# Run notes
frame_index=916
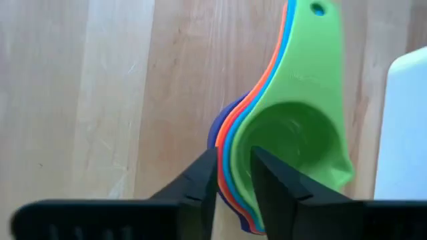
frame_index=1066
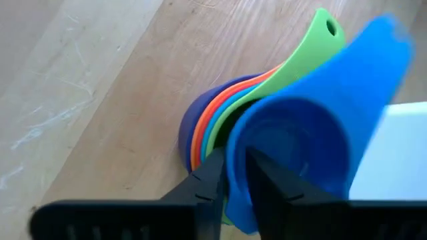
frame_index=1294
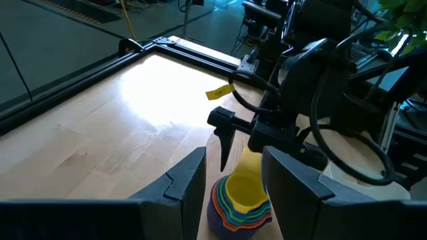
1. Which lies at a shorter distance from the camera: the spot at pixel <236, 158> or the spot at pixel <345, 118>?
The spot at pixel <236, 158>
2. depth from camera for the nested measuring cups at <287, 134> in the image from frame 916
~5.4 inches
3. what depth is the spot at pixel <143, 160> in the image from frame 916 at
~6.5 inches
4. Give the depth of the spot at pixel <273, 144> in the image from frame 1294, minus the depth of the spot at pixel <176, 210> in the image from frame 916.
8.5 inches
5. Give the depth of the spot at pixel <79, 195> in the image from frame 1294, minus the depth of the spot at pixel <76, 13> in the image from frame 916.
5.8 inches
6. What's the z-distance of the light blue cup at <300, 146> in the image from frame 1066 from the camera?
~4.6 inches
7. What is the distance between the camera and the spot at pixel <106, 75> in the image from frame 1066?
~5.6 inches
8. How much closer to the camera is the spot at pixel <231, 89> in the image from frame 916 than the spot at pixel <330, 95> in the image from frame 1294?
1.5 inches
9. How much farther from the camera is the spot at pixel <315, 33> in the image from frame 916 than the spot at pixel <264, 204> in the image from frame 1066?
1.8 inches
